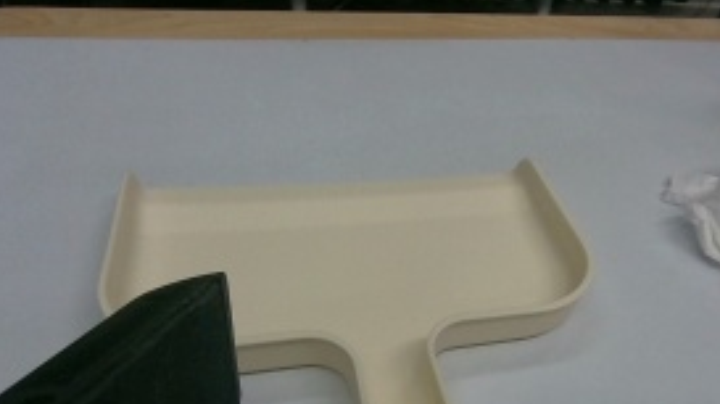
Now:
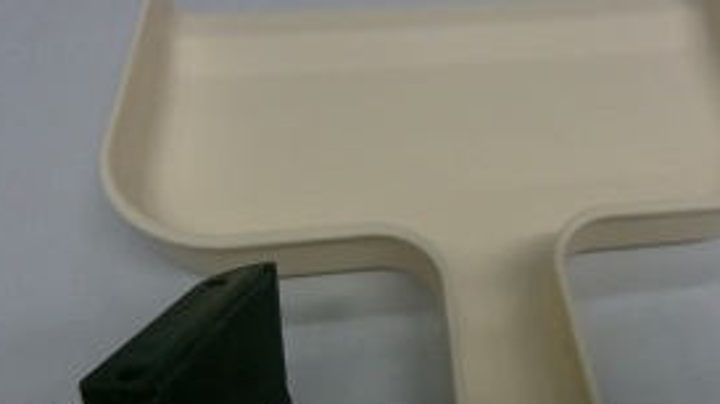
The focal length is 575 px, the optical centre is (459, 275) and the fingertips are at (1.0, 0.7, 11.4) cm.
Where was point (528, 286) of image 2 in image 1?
[413, 368]
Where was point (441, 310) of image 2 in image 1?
[354, 388]
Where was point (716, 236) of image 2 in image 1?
[539, 333]
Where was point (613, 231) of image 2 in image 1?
[468, 331]
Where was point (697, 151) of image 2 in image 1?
[524, 277]
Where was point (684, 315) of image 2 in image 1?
[521, 386]
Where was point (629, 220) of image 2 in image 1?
[478, 322]
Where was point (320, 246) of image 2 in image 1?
[265, 347]
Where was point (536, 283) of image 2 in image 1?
[418, 365]
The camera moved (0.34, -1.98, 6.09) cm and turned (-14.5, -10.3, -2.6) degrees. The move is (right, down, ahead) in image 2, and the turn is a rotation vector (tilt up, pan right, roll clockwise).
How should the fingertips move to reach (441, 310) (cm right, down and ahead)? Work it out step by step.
In image 1: (354, 388)
Lens distortion: small
Corrected for the turn = (354, 388) rotated by (14.5, 10.3, 2.6) degrees = (458, 238)
Disparity in y = 238 − 310 = -72 px
Pixels from centre = 238 − 275 = -37 px
Depth = (focal length × move down − pixels from centre × move ahead) / disparity = (575 × (-1.98) − (-37) × 6.09) / (-72) = (-1138.5 − (-225.33)) / (-72) = -913.17 / (-72) = 12.7 cm
Right of the camera = (x − centre x) × depth / focal length = (441 − 459) × 12.7 / 575 = -0.4 cm
Down from the camera = (y − centre y) × depth / focal length = (310 − 275) × 12.7 / 575 = 0.8 cm
From the fingertips = (right, down, depth) − fingertips = (-0.4, 0.8, 12.7) − (1.0, 0.7, 11.4) = (-1.4, 0.1, 1.3) cm
Between the fingers? maybe
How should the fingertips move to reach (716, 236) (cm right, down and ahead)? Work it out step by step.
In image 1: (539, 333)
Lens distortion: small
Corrected for the turn = (539, 333) rotated by (14.5, 10.3, 2.6) degrees = (650, 192)
Disparity in x = 650 − 716 = -66 px
Pixels from centre = 650 − 459 = 191 px
Depth = (focal length × move right − pixels from centre × move ahead) / disparity = (575 × 0.34 − 191 × 6.09) / (-66) = (195.5 − 1163.19) / (-66) = -967.69 / (-66) = 14.7 cm
Right of the camera = (x − centre x) × depth / focal length = (716 − 459) × 14.7 / 575 = 6.6 cm
Down from the camera = (y − centre y) × depth / focal length = (236 − 275) × 14.7 / 575 = -1.0 cm
From the fingertips = (right, down, depth) − fingertips = (6.6, -1.0, 14.7) − (1.0, 0.7, 11.4) = (5.6, -1.7, 3.3) cm
Between the fingers? no
